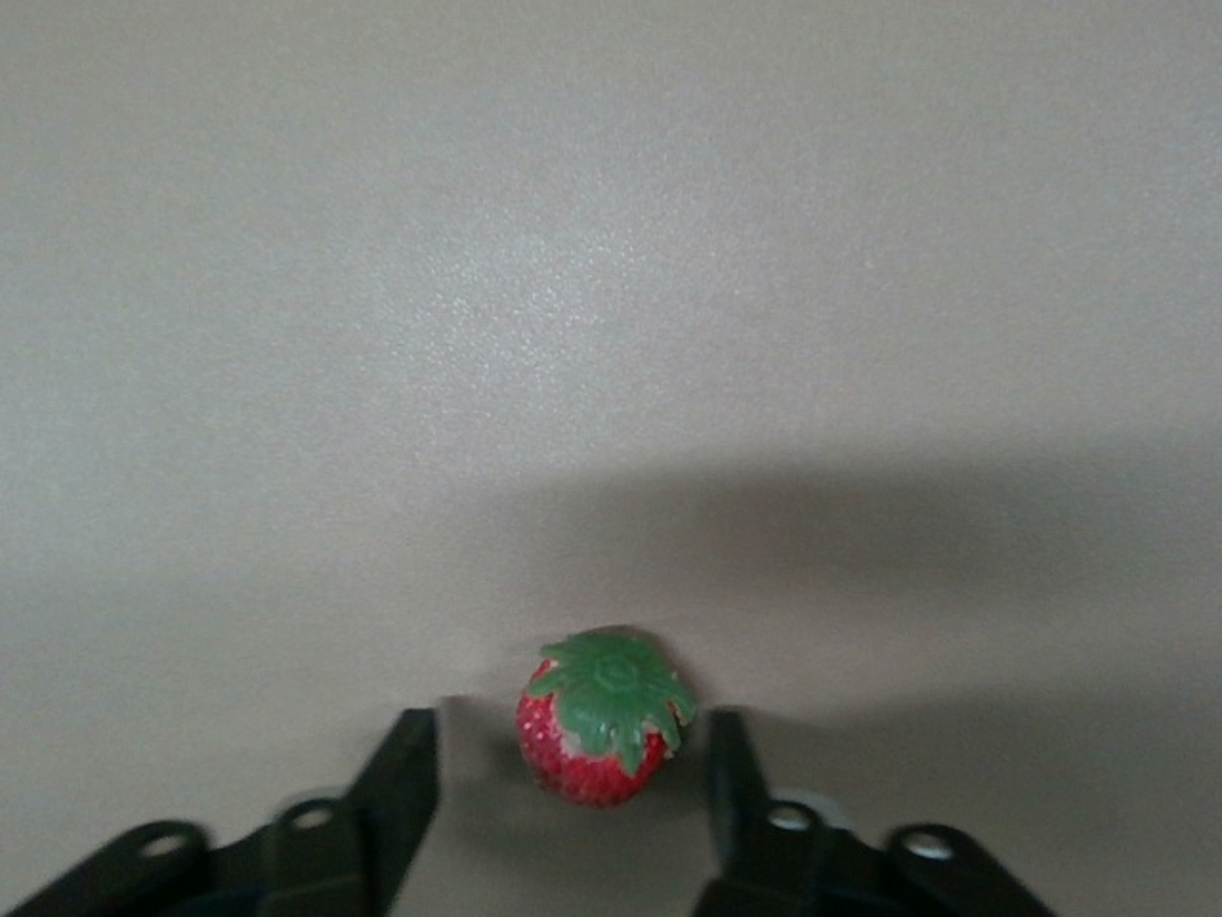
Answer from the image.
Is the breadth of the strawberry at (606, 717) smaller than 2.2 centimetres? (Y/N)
N.
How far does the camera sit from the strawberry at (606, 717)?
About 135 millimetres.
